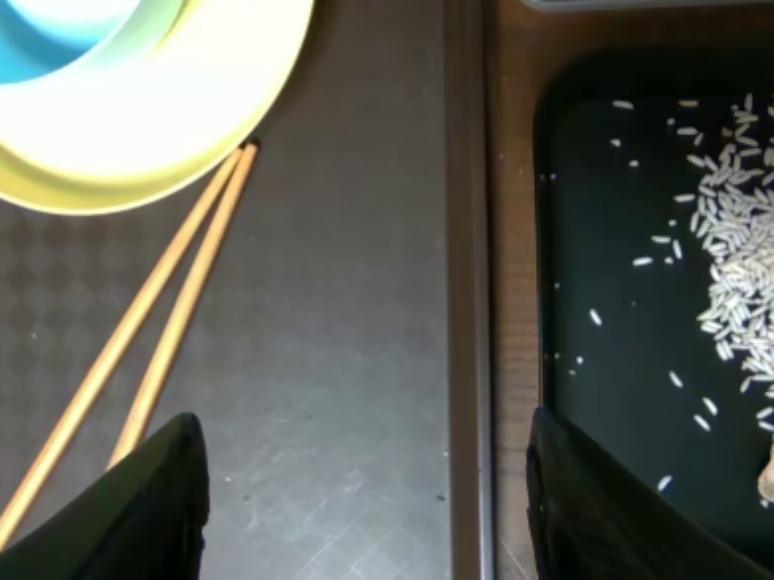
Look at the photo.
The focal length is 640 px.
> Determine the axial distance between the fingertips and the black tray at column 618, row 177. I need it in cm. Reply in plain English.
In the pointing direction, the distance still to close between the jaws and the black tray at column 618, row 177 is 14.6 centimetres.
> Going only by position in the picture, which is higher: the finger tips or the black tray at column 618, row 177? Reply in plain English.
The black tray at column 618, row 177 is higher in the picture.
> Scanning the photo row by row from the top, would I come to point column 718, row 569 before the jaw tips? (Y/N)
N.
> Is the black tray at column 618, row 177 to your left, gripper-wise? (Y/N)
N
